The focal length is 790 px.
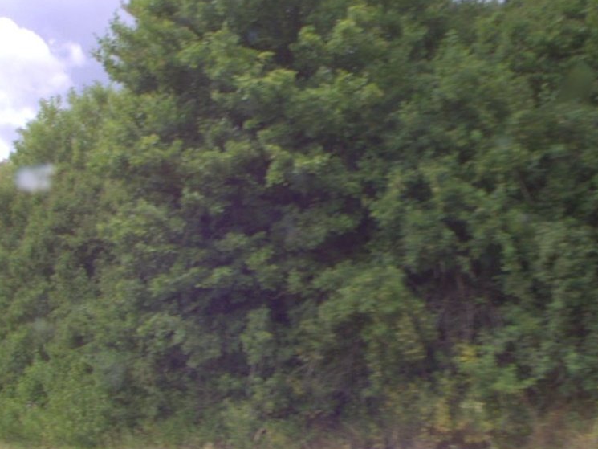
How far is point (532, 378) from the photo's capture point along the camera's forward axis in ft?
31.3

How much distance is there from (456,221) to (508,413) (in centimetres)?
237

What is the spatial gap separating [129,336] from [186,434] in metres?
1.98

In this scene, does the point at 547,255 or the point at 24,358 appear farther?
the point at 24,358

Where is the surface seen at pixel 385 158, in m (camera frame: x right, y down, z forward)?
(1.14, -0.83, 11.02)

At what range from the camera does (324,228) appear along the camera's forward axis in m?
10.2

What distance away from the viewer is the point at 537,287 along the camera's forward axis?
9.58 m

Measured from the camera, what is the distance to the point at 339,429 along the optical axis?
9898mm

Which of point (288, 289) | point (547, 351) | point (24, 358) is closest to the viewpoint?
point (547, 351)

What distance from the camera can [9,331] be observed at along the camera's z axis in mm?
16985

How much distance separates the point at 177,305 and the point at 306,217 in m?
2.72

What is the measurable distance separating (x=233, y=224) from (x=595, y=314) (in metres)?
5.12

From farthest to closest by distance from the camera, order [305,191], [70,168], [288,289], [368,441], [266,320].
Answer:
[70,168]
[288,289]
[305,191]
[266,320]
[368,441]

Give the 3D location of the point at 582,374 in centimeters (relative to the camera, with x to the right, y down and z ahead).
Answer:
(301, 155, 861)

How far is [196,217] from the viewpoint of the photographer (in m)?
11.8

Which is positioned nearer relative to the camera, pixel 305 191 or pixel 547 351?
pixel 547 351

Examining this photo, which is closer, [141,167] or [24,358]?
[141,167]

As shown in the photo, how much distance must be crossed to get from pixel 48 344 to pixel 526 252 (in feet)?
30.8

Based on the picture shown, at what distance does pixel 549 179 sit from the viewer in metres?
10.1

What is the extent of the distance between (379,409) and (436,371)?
82 cm

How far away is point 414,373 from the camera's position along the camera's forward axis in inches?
386

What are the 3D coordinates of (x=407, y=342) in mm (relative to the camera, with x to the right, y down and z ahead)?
(1196, 1264, 8825)

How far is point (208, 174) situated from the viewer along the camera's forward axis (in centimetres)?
1052
